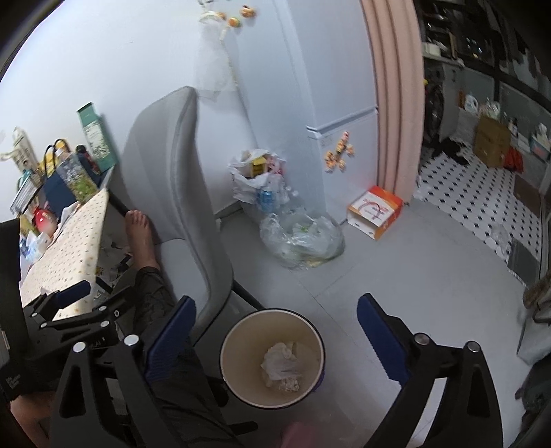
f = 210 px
is the camera less than 400 millimetres away from the spot at (401,120)
Write 1 for yes and 0 for no. -> 0
is the camera less than 2000 millimetres away from the spot at (379,277)
Write 1 for yes and 0 for no. -> 1
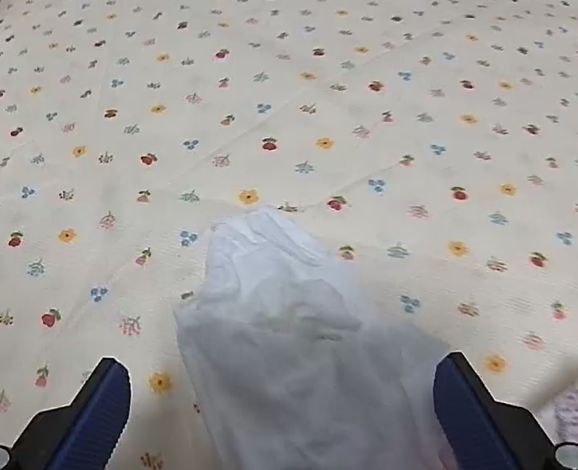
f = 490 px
is the camera less than 100 millimetres away from the spot at (114,219)
Write 1 for yes and 0 for no. -> 0
is the camera less than 93 millimetres away from the spot at (219,283)
Write 1 for yes and 0 for no. -> 0
